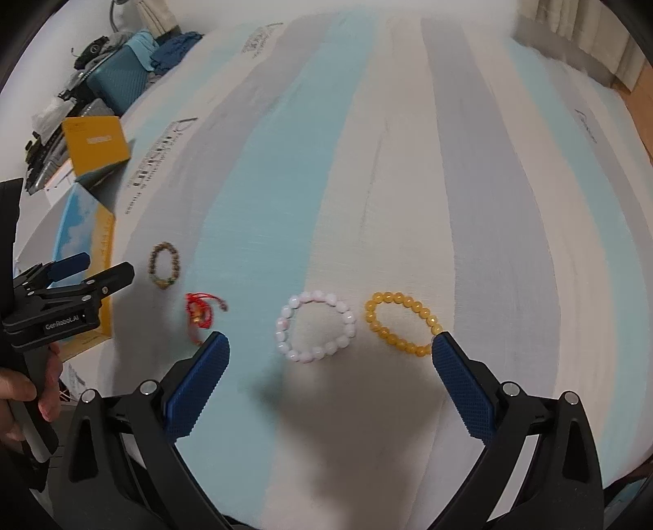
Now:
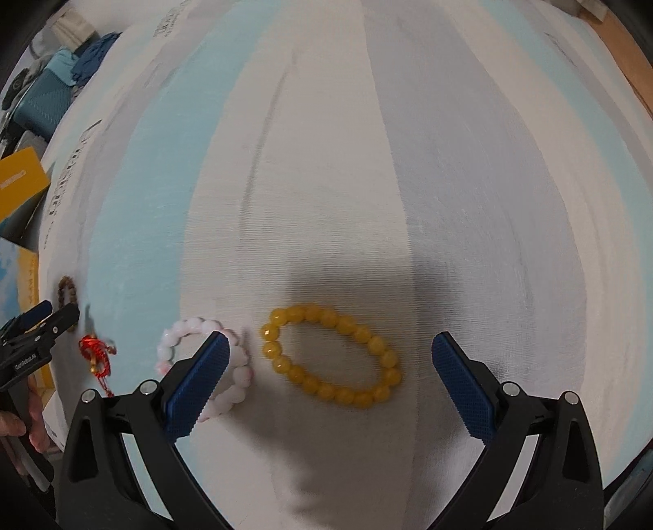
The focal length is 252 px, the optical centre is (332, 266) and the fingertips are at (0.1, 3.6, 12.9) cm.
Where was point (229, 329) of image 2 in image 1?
[344, 300]
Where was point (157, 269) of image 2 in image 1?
[286, 254]
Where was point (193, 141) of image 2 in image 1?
[313, 169]
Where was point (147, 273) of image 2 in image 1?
[276, 256]
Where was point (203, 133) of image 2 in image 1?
[321, 166]
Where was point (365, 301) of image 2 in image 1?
[428, 296]
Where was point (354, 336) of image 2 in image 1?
[420, 314]
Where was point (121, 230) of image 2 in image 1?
[245, 220]
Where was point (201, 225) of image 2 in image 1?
[327, 233]
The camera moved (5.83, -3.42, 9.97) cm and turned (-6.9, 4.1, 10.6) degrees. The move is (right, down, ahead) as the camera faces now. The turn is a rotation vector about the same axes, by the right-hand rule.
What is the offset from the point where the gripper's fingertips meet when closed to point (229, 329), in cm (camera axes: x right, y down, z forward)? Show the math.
In image 1: (344, 300)
Lens distortion: too large to triangulate
Estimated depth ≈ 13.7 cm
Right of the camera ≈ -6.1 cm
Down from the camera ≈ 3.7 cm
Offset = (right, down, depth) - fingertips = (-6.1, 3.7, 13.7) - (0.1, 3.6, 12.9) = (-6.2, 0.1, 0.8) cm
Between the fingers? no
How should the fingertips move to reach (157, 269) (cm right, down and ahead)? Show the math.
In image 1: (286, 254)
Lens distortion: too large to triangulate
Estimated depth ≈ 15.4 cm
Right of the camera ≈ -13.0 cm
Down from the camera ≈ 0.2 cm
Offset = (right, down, depth) - fingertips = (-13.0, 0.2, 15.4) - (0.1, 3.6, 12.9) = (-13.1, -3.4, 2.5) cm
Between the fingers? no
